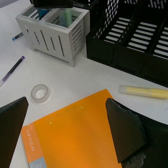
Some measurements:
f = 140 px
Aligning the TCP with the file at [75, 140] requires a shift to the right.
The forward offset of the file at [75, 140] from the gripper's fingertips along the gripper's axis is 2.0 cm.
